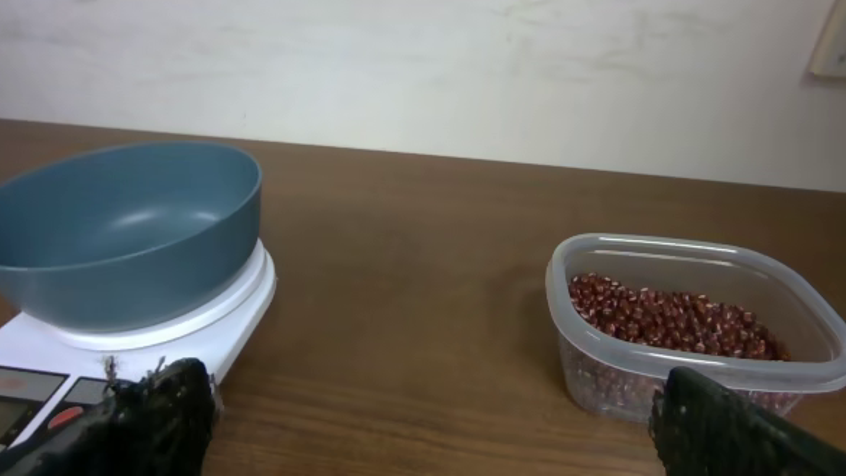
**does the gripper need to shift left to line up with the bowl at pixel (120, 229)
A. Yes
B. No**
A.

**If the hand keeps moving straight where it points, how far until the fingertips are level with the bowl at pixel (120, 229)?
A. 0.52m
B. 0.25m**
B.

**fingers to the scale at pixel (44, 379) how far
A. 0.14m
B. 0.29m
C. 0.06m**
B.

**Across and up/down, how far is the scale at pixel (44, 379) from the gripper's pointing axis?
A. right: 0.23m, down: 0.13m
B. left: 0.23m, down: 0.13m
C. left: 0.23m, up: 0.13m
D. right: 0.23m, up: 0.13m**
B.

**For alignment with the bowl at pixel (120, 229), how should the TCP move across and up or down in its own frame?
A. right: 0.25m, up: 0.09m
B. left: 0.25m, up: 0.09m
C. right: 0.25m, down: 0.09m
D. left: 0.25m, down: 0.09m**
D.

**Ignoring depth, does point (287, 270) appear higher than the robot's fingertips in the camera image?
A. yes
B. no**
A.

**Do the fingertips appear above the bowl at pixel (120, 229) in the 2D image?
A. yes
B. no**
B.

